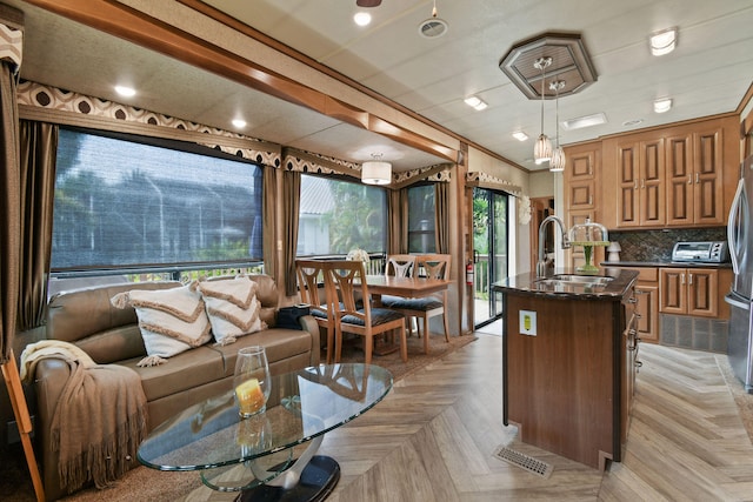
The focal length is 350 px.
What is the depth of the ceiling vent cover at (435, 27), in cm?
220.3
